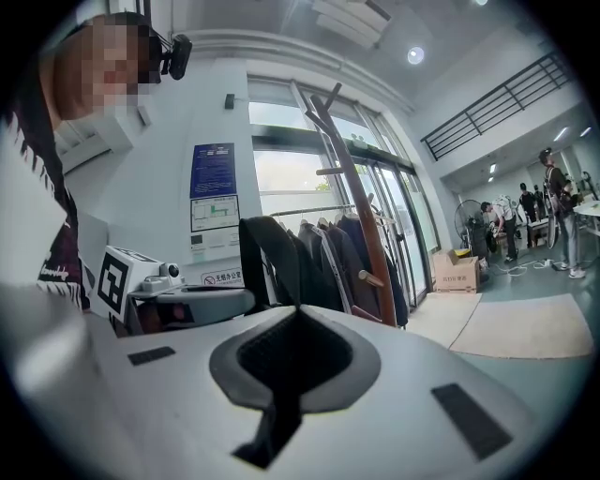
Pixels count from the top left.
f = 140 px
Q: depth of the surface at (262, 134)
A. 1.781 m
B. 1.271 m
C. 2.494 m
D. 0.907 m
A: B
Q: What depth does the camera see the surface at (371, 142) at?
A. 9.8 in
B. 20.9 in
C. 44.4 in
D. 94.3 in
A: D
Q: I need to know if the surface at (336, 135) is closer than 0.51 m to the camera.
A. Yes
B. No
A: A
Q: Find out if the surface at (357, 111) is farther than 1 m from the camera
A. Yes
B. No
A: A
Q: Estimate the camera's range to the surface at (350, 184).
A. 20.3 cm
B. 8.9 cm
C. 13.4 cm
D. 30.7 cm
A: D
